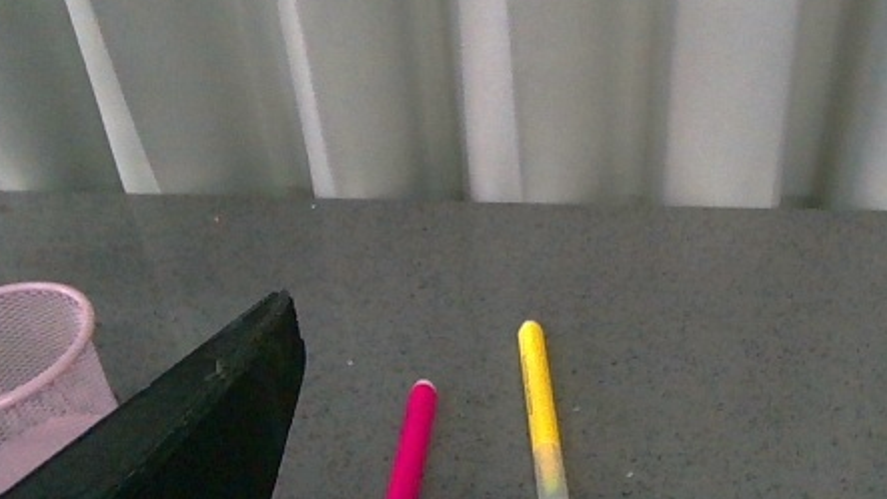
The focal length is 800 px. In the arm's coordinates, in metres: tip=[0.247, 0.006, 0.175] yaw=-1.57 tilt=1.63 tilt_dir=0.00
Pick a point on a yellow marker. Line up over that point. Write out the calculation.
Yellow marker: at (539, 399)
Going straight down, the gripper lands: below the picture
Offset right in the picture ≈ -0.021 m
Offset up in the picture ≈ 0.256 m
Picture right, in the arm's axes = (cos(yaw), sin(yaw)) = (cos(-1.57), sin(-1.57)) = (0.001, -1.000)
Picture up, in the arm's axes = (-sin(yaw), cos(yaw)) = (1.000, 0.001)
Move = offset right · picture right + offset up · picture up = -0.021 · (0.001, -1.000) + 0.256 · (1.000, 0.001) = (0.256, 0.021) m
Target = tip + move = (0.247, 0.006) + (0.256, 0.021) = (0.503, 0.027) m
Length of the move = √(0.256² + 0.021²) = 0.257 m
Lined up before the move (within 0.02 m)? 0.257 ≥ 0.02, so no
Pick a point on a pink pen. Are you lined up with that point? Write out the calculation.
Pink pen: at (419, 415)
Going straight down, the gripper lands: below the picture
Offset right in the picture ≈ -0.089 m
Offset up in the picture ≈ 0.250 m
Picture right, in the arm's axes = (cos(yaw), sin(yaw)) = (cos(-1.57), sin(-1.57)) = (0.001, -1.000)
Picture up, in the arm's axes = (-sin(yaw), cos(yaw)) = (1.000, 0.001)
Move = offset right · picture right + offset up · picture up = -0.089 · (0.001, -1.000) + 0.250 · (1.000, 0.001) = (0.250, 0.089) m
Target = tip + move = (0.247, 0.006) + (0.250, 0.089) = (0.497, 0.095) m
Length of the move = √(0.250² + 0.089²) = 0.265 m
Lined up (within 0.02 m)? 0.265 ≥ 0.02, so no
